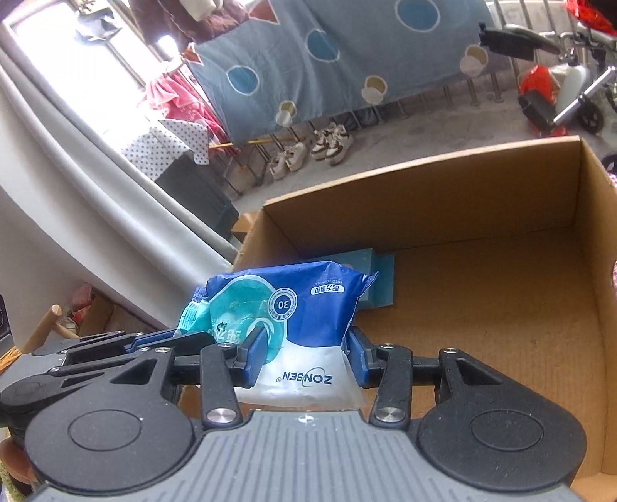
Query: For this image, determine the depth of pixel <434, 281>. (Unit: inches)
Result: 11.4 in
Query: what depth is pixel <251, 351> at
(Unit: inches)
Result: 4.1 in
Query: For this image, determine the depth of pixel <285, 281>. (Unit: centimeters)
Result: 15.1 cm
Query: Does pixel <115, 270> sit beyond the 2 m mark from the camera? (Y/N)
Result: N
